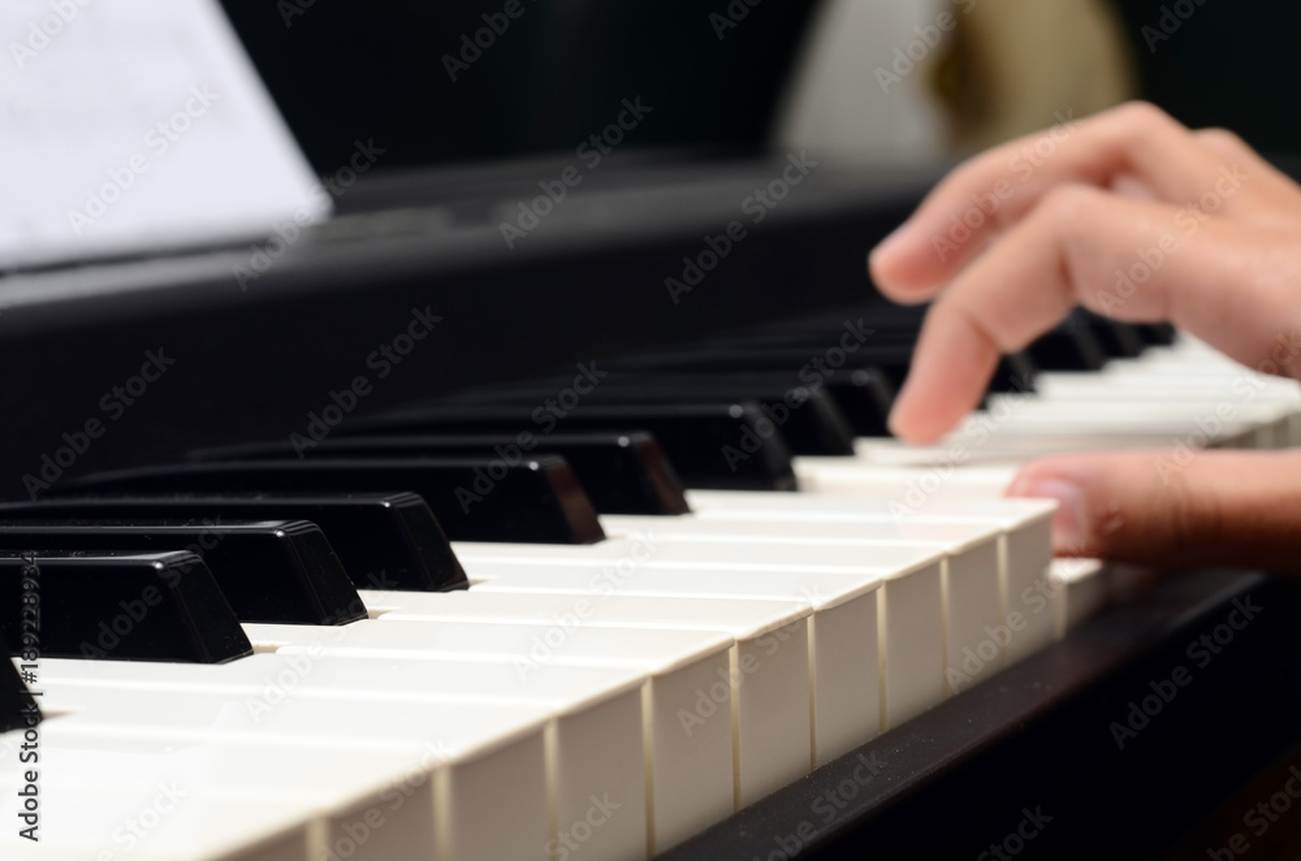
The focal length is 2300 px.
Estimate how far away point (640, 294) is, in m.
0.55
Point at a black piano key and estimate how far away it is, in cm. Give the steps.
Pixel: (436, 480)
Endpoints: (57, 488), (588, 503)
Apparent size = √((588 − 57)² + (503 − 488)²) = 531 px
Real size ≈ 8.5 cm
Distance = focal length × real size ÷ apparent size = 2300 × 8.5 ÷ 531 = 36.8 cm
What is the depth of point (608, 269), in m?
0.53
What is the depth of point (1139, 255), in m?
0.45
